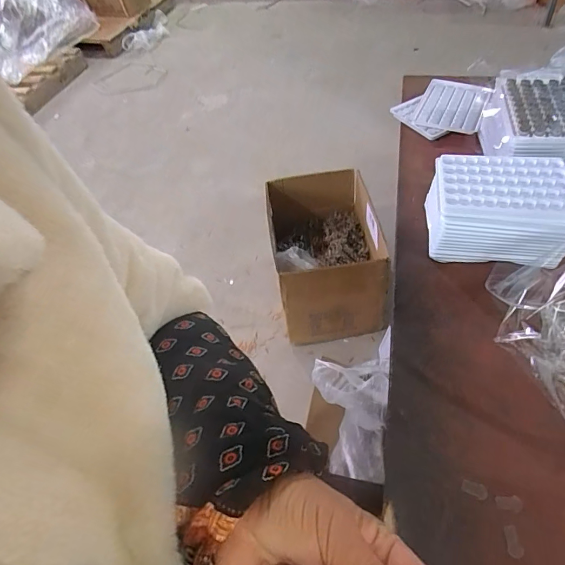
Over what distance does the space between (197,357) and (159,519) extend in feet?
0.332

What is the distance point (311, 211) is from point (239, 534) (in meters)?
1.146

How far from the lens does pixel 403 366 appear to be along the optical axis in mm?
348

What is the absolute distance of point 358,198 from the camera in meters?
1.184

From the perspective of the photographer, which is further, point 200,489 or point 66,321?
point 200,489

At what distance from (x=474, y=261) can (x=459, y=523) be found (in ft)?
0.777

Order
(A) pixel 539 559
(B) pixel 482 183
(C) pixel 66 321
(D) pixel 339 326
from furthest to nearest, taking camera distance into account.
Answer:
(D) pixel 339 326, (B) pixel 482 183, (A) pixel 539 559, (C) pixel 66 321

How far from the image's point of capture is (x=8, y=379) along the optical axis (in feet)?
0.603

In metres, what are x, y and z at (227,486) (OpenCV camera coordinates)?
(-0.027, 0.105, 0.222)

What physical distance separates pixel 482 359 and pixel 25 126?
0.354m

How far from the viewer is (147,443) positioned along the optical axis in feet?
0.738

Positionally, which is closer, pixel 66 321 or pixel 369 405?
pixel 66 321

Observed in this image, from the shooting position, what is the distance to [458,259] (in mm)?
405

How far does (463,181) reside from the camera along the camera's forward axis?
1.256 ft

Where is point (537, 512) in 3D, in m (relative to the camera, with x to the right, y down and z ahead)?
(0.175, 0.157, 0.270)

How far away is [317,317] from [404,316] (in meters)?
0.712

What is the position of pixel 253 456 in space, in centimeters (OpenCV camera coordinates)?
(-1.4, 9.4, 23.2)

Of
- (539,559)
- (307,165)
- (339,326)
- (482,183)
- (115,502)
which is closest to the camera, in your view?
(115,502)

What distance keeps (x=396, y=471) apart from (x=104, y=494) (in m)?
0.196

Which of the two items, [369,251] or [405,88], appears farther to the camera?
[369,251]

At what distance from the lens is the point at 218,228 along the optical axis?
1.648 meters

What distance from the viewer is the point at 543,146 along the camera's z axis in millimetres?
397

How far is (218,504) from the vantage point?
21.5 centimetres
